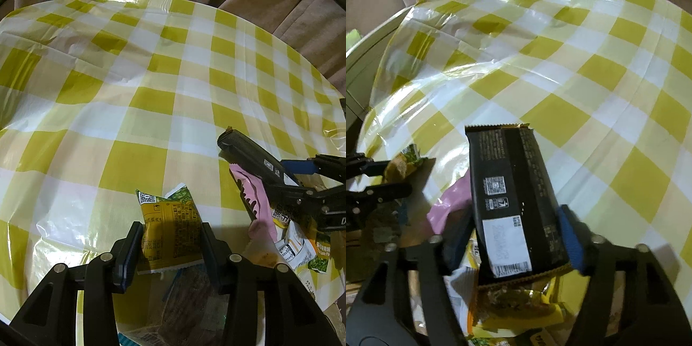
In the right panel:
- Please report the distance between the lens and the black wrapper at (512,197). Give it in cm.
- About 10.9 centimeters.
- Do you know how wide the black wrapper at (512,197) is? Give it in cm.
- roughly 5.8 centimeters
